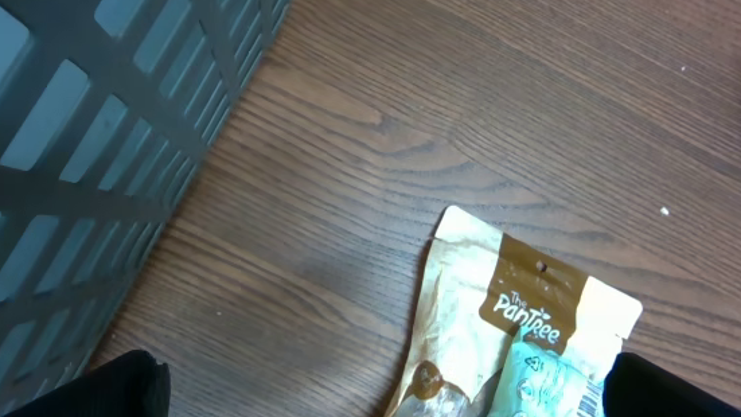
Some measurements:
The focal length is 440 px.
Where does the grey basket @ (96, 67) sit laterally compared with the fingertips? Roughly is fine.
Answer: Left by 0.07m.
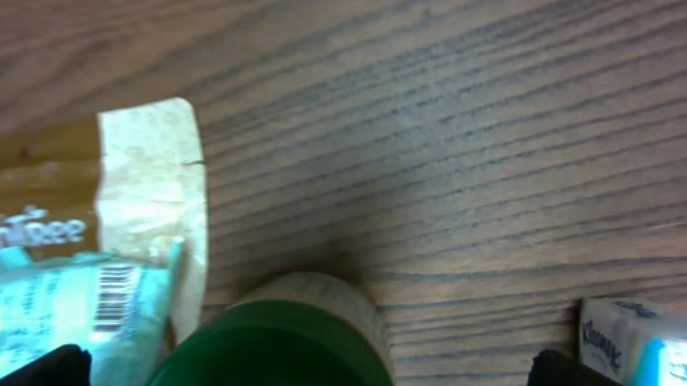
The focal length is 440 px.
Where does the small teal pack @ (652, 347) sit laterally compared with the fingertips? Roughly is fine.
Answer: Right by 0.09m.
